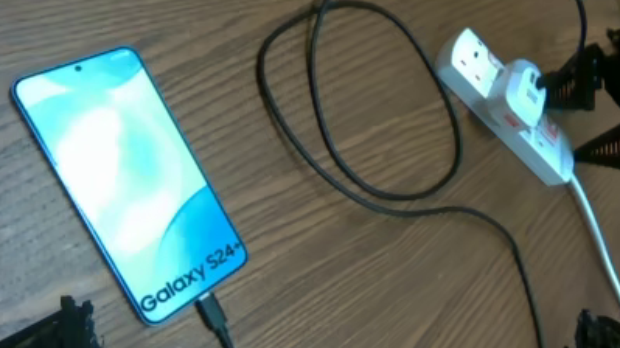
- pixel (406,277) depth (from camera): 0.414 metres.
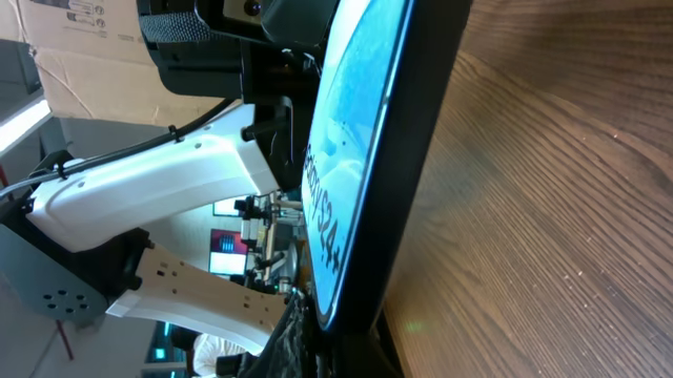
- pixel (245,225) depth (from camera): 3.337 metres.
